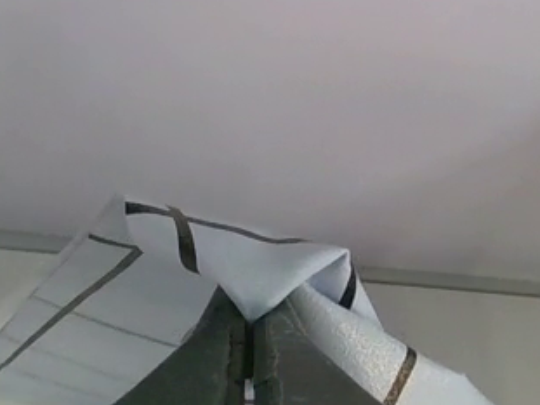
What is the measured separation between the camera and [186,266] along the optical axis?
0.508 ft

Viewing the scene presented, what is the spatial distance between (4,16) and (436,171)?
45.4 cm

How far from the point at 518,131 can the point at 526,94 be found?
4.8cm

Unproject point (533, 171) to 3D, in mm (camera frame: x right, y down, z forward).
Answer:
(290, -34, 746)

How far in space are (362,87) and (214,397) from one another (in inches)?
22.83

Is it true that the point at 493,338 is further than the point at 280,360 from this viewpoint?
Yes

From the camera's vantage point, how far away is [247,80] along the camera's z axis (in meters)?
0.623

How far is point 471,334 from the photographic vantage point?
811mm

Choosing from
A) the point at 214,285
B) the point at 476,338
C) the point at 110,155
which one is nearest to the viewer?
the point at 214,285

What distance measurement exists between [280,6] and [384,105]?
0.153 m

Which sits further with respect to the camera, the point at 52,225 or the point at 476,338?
the point at 476,338

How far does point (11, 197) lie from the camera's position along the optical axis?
0.706 m

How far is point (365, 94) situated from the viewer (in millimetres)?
647

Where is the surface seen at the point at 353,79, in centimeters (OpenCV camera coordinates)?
(7.7, -11.4, 63.2)

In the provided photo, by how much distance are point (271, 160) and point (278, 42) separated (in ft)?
0.467

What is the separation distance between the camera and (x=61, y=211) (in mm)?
728

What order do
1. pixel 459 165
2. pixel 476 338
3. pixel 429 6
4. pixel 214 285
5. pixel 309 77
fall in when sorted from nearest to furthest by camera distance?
pixel 214 285 < pixel 429 6 < pixel 309 77 < pixel 459 165 < pixel 476 338

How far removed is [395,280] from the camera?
0.838 m

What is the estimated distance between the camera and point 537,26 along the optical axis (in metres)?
0.607

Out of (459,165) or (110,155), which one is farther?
(459,165)

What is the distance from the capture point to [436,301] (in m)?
0.831

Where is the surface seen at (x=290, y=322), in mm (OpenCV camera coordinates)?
(4, 21, 116)

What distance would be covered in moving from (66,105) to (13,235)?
0.193 metres
